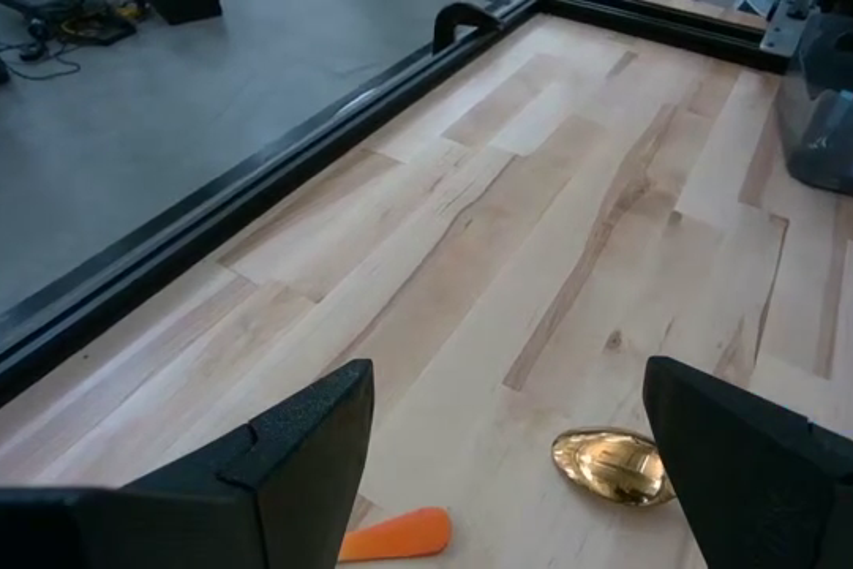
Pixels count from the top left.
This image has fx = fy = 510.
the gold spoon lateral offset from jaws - right 6.5 centimeters
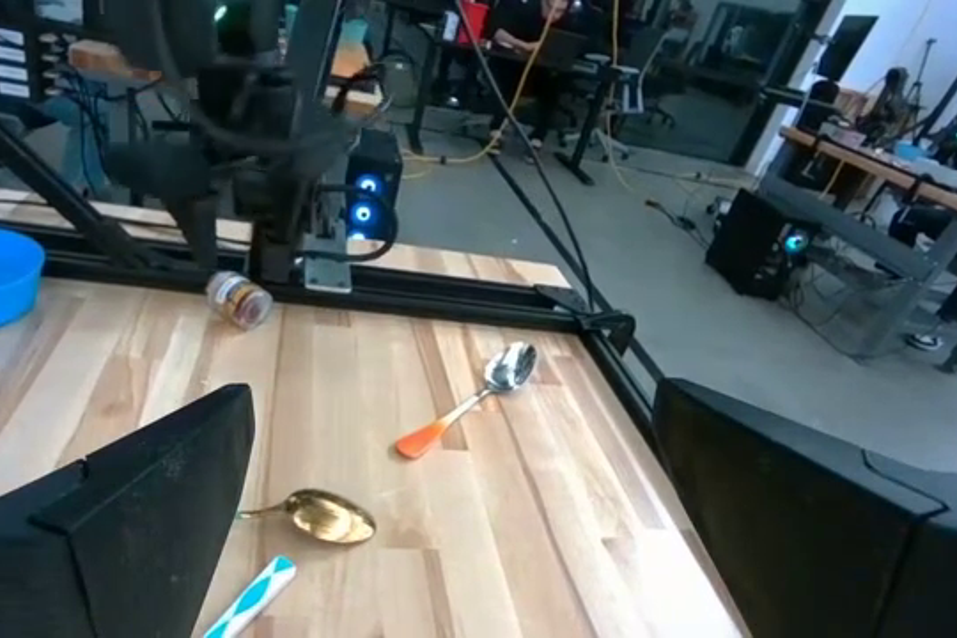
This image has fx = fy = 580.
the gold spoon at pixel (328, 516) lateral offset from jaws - left 6.9 centimeters
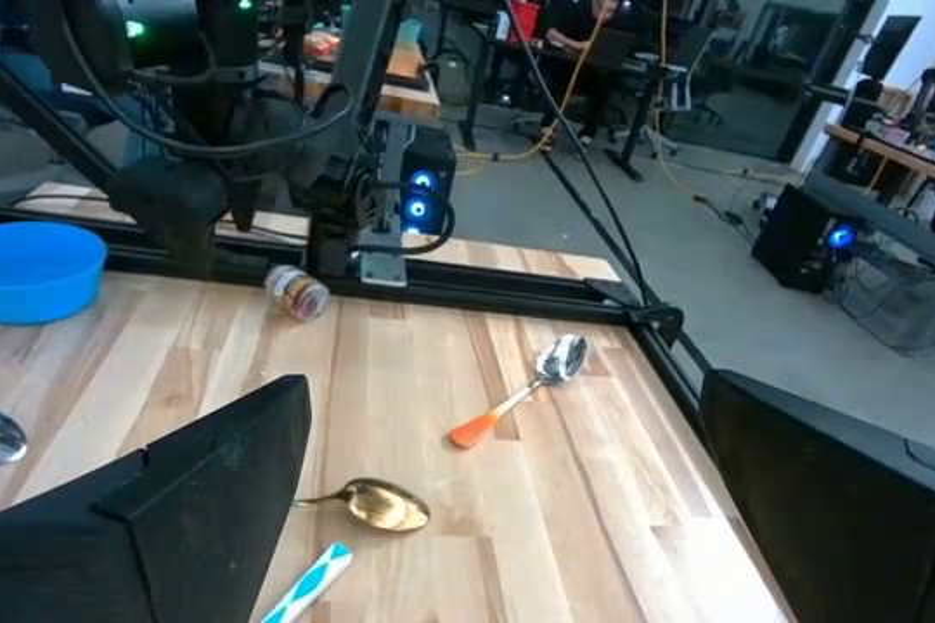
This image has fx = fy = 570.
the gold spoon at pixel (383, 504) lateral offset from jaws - left 6.9 centimeters
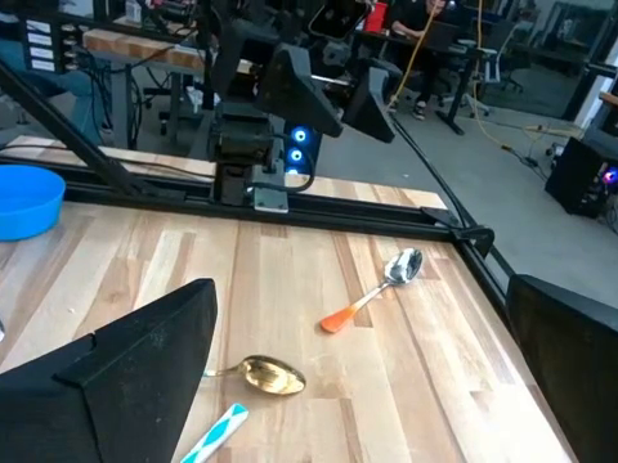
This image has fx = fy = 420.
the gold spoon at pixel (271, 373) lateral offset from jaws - left 6.9 centimeters
